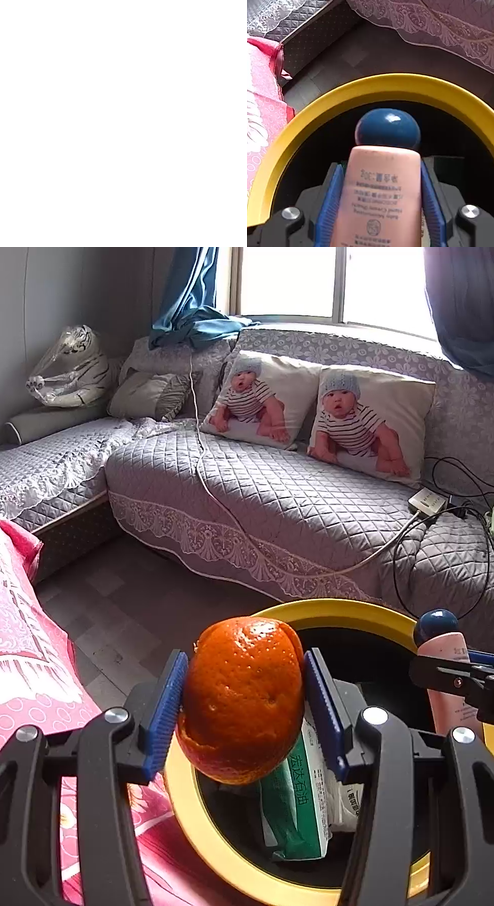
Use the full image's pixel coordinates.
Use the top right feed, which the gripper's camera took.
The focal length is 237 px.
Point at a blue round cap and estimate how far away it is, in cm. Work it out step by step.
Pixel: (387, 128)
Opposite edges: (357, 125), (420, 131)
Size in pixels = √((420 - 357)² + (131 - 125)²) = 63 px
Actual size ≈ 3.1 cm
Distance from the camera = focal length × actual size / size in pixels = 237 × 3.1 / 63 = 11.7 cm
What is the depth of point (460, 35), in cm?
55.8
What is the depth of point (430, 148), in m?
0.245
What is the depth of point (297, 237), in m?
0.069
